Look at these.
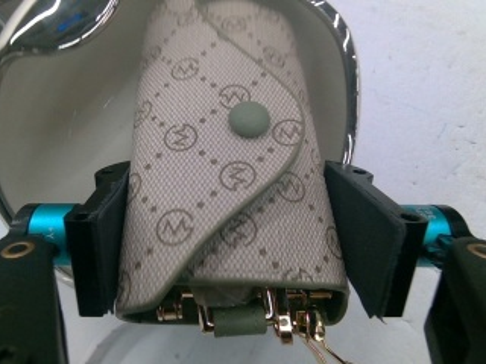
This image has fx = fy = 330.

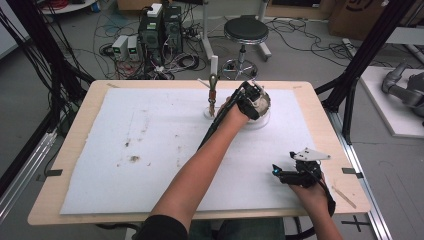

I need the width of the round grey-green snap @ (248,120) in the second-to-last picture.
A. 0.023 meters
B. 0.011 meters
B
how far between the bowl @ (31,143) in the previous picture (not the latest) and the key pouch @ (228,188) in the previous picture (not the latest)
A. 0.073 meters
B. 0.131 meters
A
